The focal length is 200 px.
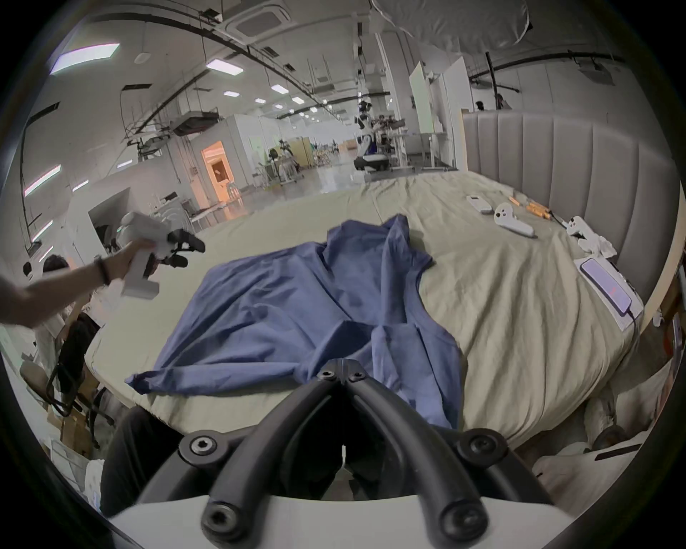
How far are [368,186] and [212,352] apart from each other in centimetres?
94.6

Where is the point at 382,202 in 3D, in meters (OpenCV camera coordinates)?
(0.146, -0.269, 0.717)

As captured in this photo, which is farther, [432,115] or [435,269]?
[432,115]

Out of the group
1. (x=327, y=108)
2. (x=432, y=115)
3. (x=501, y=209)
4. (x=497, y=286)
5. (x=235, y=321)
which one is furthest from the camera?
(x=327, y=108)

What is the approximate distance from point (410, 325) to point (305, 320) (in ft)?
0.53

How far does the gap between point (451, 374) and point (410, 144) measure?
5799 mm

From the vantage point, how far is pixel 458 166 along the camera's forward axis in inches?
105.12

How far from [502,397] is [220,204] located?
7.38m

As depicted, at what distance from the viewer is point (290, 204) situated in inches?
39.62

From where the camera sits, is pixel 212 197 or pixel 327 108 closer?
pixel 327 108

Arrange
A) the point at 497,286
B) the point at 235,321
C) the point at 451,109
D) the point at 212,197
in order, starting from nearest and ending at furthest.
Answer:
1. the point at 497,286
2. the point at 235,321
3. the point at 451,109
4. the point at 212,197

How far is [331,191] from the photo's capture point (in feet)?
3.38

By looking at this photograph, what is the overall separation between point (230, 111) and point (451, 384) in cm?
888.4

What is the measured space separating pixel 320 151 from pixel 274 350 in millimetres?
7406

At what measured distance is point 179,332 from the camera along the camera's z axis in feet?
1.14

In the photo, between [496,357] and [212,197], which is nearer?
[496,357]

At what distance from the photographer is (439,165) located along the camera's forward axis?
337.4 centimetres

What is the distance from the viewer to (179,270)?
691 millimetres

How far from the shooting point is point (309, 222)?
70.2 centimetres

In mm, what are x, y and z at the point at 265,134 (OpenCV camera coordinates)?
(-2918, -5263, 6085)

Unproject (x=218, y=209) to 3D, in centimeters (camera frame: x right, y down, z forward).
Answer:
(-383.8, -201.7, 529.5)

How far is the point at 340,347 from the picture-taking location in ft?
0.77

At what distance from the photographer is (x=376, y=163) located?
3.60 metres
